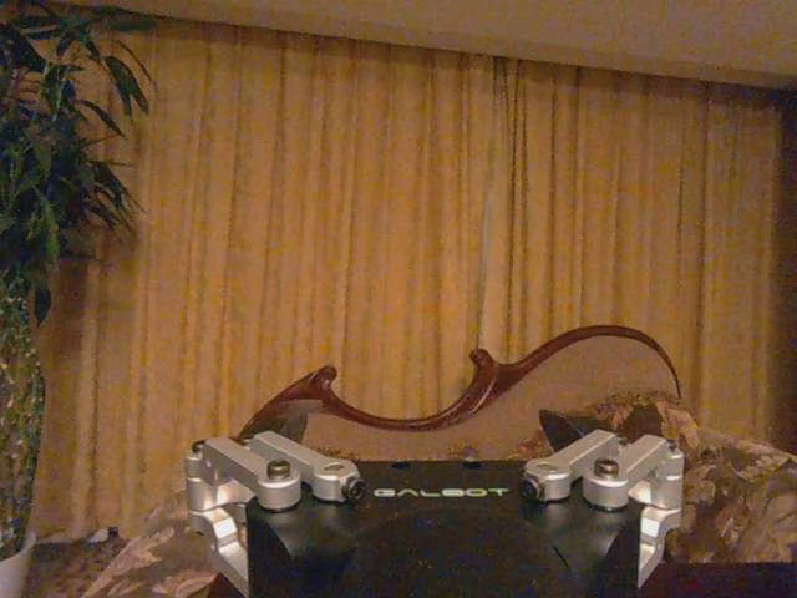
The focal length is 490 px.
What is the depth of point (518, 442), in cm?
164.7
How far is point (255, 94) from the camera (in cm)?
219.1
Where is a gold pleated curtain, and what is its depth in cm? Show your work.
Location: (375, 224)
Opposite edges: (82, 275), (770, 291)
Span in the image = √((770 - 82)² + (291 - 275)²) = 688 px
Actual span ≈ 333.7 cm
Depth = focal length × actual span / span in the image = 490 × 333.7 / 688 = 237.7 cm
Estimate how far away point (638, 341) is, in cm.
187.3
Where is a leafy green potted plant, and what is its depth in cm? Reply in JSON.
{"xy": [50, 188], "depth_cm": 144.1}
